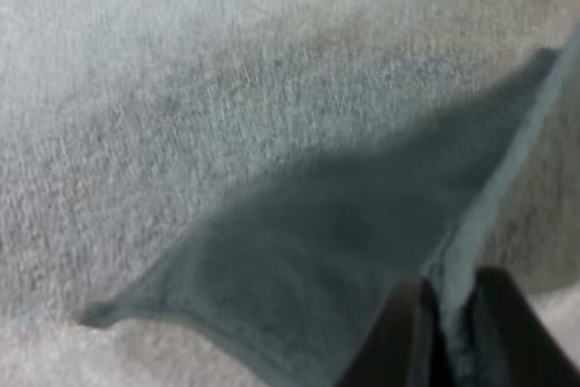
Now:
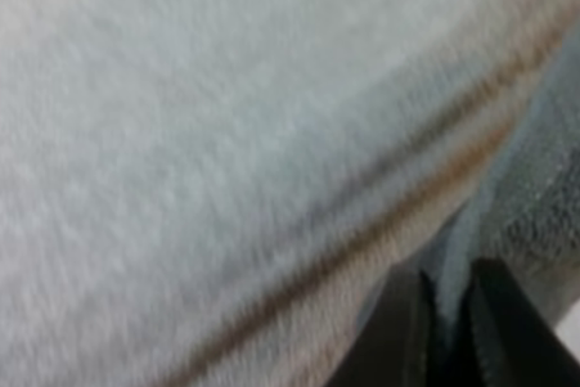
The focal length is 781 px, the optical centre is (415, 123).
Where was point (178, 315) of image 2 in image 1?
out of view
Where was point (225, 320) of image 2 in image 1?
out of view
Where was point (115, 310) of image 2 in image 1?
out of view
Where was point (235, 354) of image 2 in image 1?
out of view
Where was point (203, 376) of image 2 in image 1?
out of view
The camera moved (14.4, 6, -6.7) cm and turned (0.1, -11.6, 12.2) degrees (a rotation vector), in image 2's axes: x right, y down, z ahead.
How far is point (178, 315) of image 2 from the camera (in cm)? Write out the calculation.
In image 1: out of view, so can't triangulate
Depth by eye ~ 41.7 cm
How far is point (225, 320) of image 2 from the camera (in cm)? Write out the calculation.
In image 1: out of view, so can't triangulate
Depth by eye ~ 42.1 cm
